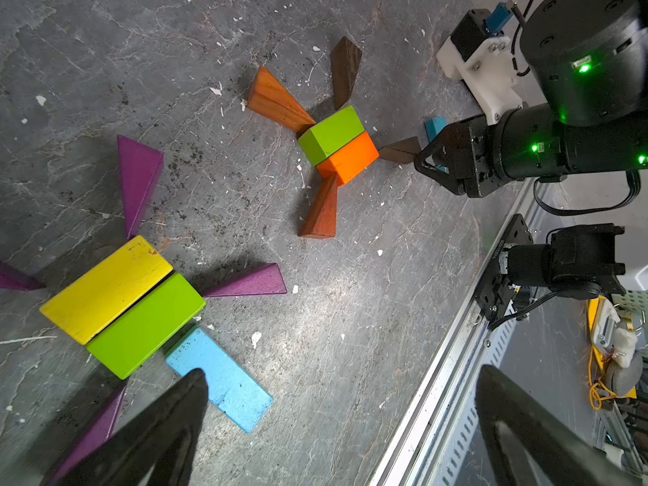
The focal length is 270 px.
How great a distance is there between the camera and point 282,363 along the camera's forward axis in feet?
0.83

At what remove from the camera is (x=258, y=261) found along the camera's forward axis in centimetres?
24.7

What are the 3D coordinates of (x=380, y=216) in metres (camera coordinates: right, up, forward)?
(0.068, 0.030, 0.319)

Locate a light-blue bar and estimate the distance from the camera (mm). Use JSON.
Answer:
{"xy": [224, 382], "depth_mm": 215}

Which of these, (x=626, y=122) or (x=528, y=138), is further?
(x=528, y=138)

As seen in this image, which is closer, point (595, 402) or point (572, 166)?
point (572, 166)

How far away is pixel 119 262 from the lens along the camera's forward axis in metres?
0.18

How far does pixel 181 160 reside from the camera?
22.2 centimetres

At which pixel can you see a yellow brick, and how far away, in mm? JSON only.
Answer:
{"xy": [105, 288], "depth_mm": 172}

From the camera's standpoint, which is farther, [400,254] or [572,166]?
[400,254]

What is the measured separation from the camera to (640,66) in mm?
126

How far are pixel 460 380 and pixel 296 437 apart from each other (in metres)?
0.24

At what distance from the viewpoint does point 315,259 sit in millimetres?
275

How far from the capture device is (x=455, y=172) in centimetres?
25.1

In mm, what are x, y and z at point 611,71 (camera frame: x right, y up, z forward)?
(152, 85, 130)

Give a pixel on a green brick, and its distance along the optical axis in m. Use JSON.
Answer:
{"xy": [144, 326], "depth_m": 0.180}

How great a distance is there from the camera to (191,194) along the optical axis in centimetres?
22.4

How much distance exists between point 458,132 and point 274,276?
0.656 ft

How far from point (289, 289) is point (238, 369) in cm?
7.4

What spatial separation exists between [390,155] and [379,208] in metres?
0.06
